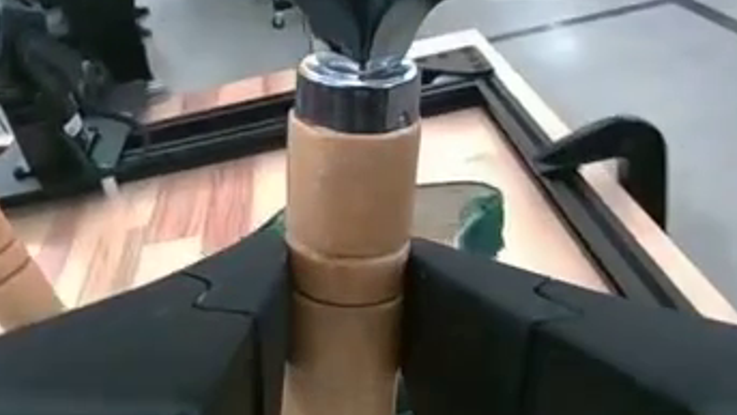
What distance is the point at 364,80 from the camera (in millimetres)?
84

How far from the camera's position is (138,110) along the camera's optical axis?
2.143ft

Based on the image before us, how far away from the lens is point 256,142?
1.881 feet

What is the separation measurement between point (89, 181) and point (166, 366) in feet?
1.81

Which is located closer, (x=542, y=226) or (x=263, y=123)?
(x=542, y=226)

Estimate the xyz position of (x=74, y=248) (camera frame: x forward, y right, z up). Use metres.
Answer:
(0.494, -0.217, -0.031)

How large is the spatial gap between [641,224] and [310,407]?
13.22 inches

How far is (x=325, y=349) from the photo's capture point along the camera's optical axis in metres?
0.09

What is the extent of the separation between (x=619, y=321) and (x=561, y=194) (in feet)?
1.23

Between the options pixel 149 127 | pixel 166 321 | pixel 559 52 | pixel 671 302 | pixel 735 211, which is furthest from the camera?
pixel 559 52

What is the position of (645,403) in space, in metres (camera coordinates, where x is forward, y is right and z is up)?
(0.050, 0.018, -0.013)

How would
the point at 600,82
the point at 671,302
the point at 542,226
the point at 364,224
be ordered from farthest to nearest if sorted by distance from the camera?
the point at 600,82 → the point at 542,226 → the point at 671,302 → the point at 364,224

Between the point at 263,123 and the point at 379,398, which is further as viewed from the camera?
the point at 263,123

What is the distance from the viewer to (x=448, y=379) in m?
0.08

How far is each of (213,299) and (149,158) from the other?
531 mm

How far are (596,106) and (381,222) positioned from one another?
7.991 feet

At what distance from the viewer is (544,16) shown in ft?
10.26

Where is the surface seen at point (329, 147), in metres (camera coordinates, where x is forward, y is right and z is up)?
(0.086, -0.005, 0.007)

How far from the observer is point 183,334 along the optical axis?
5.4 cm

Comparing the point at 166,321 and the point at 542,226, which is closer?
the point at 166,321

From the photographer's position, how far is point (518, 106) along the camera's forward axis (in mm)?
530

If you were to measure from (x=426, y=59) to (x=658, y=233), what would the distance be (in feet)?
0.98

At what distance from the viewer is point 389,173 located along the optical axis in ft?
0.29
